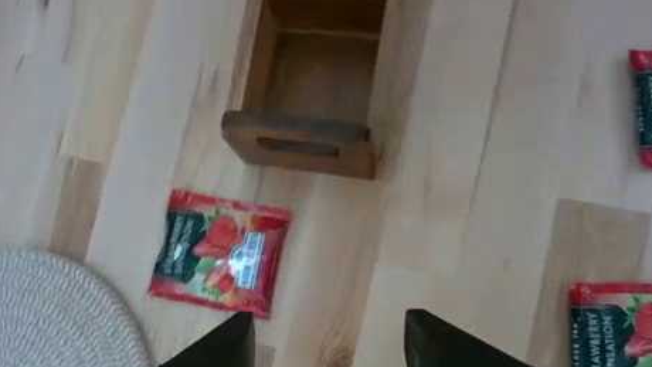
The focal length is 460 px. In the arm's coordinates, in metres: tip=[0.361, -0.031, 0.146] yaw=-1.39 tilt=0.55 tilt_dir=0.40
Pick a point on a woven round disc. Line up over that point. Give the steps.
Woven round disc: pixel (12, 342)
Where the gripper would land: (346, 338)
Offset right in the image: about -0.205 m
Offset up in the image: about -0.002 m
Image right, in the arm's axes = (cos(yaw), sin(yaw)) = (cos(-1.39), sin(-1.39)) = (0.180, -0.984)
Image up, in the arm's axes = (-sin(yaw), cos(yaw)) = (0.984, 0.180)
Move = offset right * image right + offset up * image up = -0.205 * (0.180, -0.984) + (-0.002) * (0.984, 0.180) = (-0.039, 0.201) m
Goal = tip + move = (0.361, -0.031) + (-0.039, 0.201) = (0.322, 0.170) m
Length of the move = sqrt((-0.039)^2 + 0.201^2) = 0.205 m
Lined up already (within 0.02 m)? 0.205 >= 0.02, so no
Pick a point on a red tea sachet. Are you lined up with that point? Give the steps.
Red tea sachet: pixel (217, 264)
Where the gripper would land: (346, 338)
Offset right in the image: about -0.073 m
Offset up in the image: about 0.043 m
Image right, in the arm's axes = (cos(yaw), sin(yaw)) = (cos(-1.39), sin(-1.39)) = (0.180, -0.984)
Image up, in the arm's axes = (-sin(yaw), cos(yaw)) = (0.984, 0.180)
Move = offset right * image right + offset up * image up = -0.073 * (0.180, -0.984) + 0.043 * (0.984, 0.180) = (0.029, 0.080) m
Goal = tip + move = (0.361, -0.031) + (0.029, 0.080) = (0.390, 0.049) m
Length of the move = sqrt(0.029^2 + 0.080^2) = 0.085 m
Lined up (within 0.02 m)? 0.085 >= 0.02, so no
